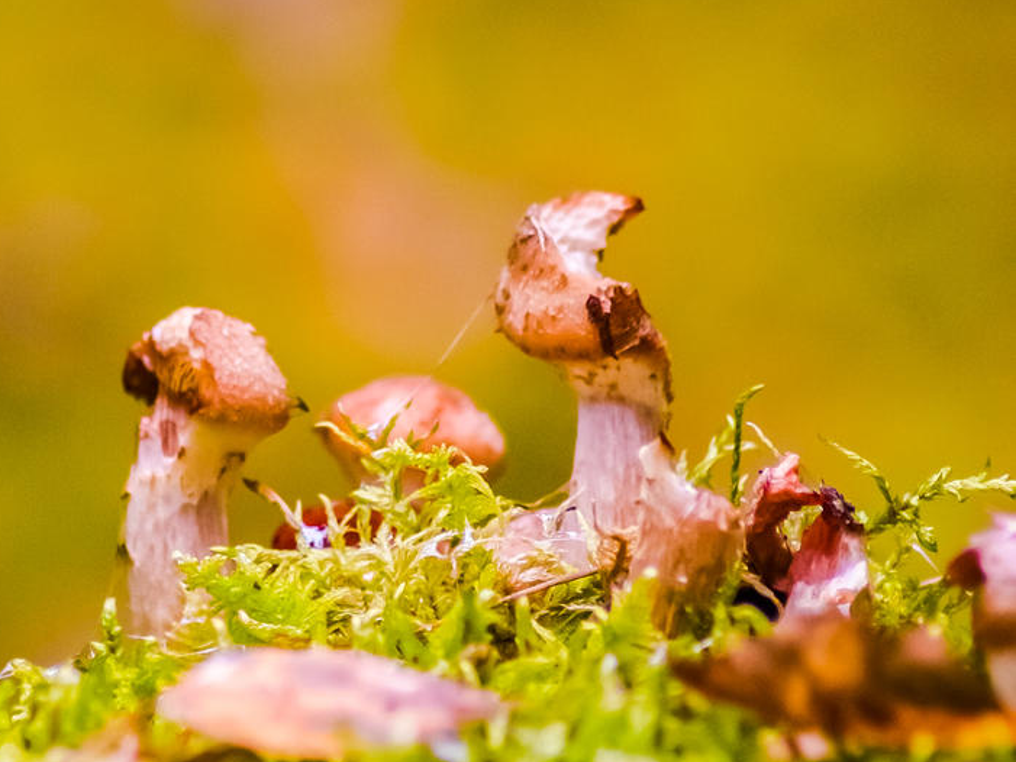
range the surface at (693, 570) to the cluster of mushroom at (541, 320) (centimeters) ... 4
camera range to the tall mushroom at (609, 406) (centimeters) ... 31
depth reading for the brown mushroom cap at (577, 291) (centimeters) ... 30
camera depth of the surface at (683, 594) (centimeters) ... 28
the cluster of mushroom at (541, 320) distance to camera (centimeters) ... 31
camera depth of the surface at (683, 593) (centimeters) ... 28
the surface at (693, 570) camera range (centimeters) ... 28
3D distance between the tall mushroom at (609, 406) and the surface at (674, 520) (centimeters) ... 4
